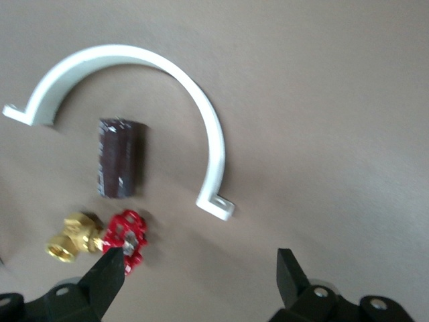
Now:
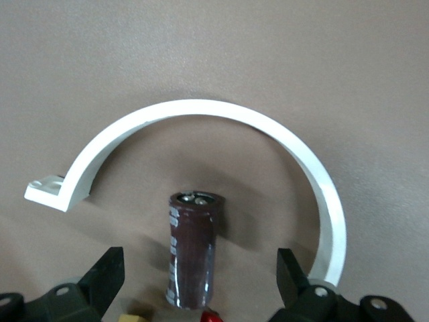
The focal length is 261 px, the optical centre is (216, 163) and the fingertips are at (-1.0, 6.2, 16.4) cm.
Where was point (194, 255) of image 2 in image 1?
[115, 156]
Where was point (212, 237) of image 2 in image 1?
[128, 144]
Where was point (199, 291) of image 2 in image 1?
[118, 184]
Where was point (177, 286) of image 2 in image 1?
[103, 180]
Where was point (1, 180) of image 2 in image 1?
out of view
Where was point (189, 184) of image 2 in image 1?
[123, 115]
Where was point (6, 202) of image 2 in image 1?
out of view
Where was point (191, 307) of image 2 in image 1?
[112, 195]
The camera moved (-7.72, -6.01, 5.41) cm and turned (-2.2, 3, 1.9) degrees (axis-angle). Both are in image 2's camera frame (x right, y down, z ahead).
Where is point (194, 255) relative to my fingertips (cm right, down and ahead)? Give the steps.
Same point in image 1: (115, 156)
Lens distortion: small
Without the rotation = (115, 156) rotated by (2.2, -3, -1.9) degrees = (98, 149)
Shift in y = 149 - 255 = -106 px
Pixels from centre = 149 - 163 = -14 px
Depth = (focal length × move down - pixels from centre × move ahead) / shift = (261 × (-6.01) - (-14) × 5.41) / (-106) = (-1568.61 - (-75.74)) / (-106) = -1492.87 / (-106) = 14.1 cm
Right of the camera = (x - centre x) × depth / focal length = (194 - 216) × 14.1 / 261 = -1.2 cm
Down from the camera = (y - centre y) × depth / focal length = (255 - 163) × 14.1 / 261 = 5.0 cm
From the fingertips = (right, down, depth) - fingertips = (-1.2, 5.0, 14.1) - (-1.0, 6.2, 16.4) = (-0.2, -1.2, -2.3) cm
Would closing now pinch that exact spot? maybe
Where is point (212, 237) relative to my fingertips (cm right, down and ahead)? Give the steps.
Same point in image 1: (128, 144)
Lens distortion: small
Without the rotation = (128, 144) rotated by (2.2, -3, -1.9) degrees = (111, 137)
Shift in x = 111 - 212 = -101 px
Pixels from centre = 111 - 216 = -105 px
Depth = (focal length × move right - pixels from centre × move ahead) / shift = (261 × (-7.72) - (-105) × 5.41) / (-101) = (-2014.92 - (-568.05)) / (-101) = -1446.87 / (-101) = 14.3 cm
Right of the camera = (x - centre x) × depth / focal length = (212 - 216) × 14.3 / 261 = -0.2 cm
Down from the camera = (y - centre y) × depth / focal length = (237 - 163) × 14.3 / 261 = 4.1 cm
From the fingertips = (right, down, depth) - fingertips = (-0.2, 4.1, 14.3) - (-1.0, 6.2, 16.4) = (0.8, -2.1, -2.1) cm
Would closing now pinch that exact spot? no
